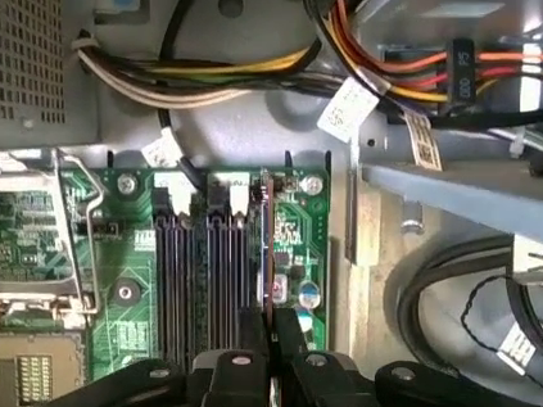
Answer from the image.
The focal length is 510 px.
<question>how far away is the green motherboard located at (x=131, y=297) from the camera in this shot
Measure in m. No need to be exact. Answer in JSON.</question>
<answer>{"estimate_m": 0.20}</answer>
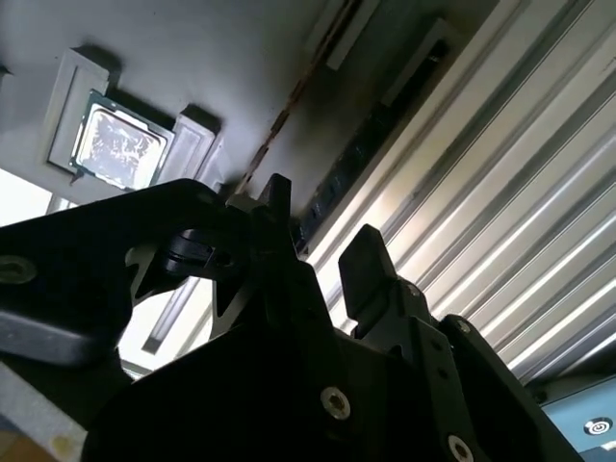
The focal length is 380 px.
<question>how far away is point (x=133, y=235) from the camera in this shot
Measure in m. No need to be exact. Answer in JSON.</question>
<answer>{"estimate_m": 0.08}</answer>
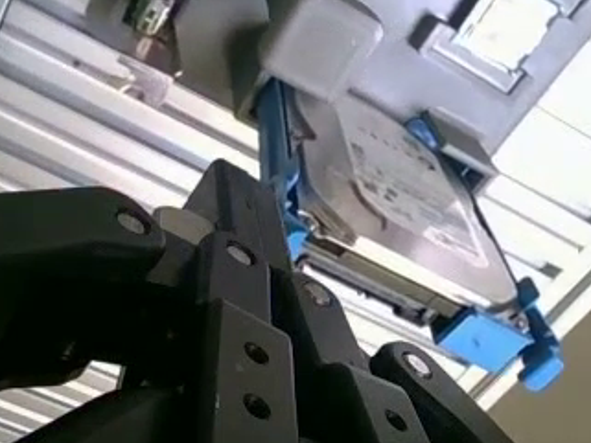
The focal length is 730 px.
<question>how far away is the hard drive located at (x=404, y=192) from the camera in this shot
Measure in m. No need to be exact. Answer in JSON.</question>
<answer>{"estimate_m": 0.30}</answer>
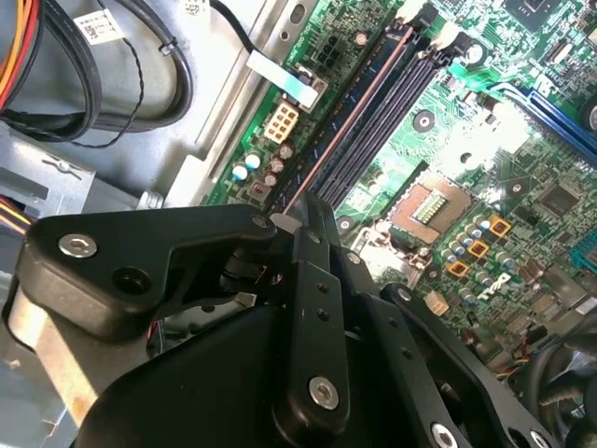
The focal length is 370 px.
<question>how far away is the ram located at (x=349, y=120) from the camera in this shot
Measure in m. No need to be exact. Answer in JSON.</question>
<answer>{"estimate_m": 0.17}</answer>
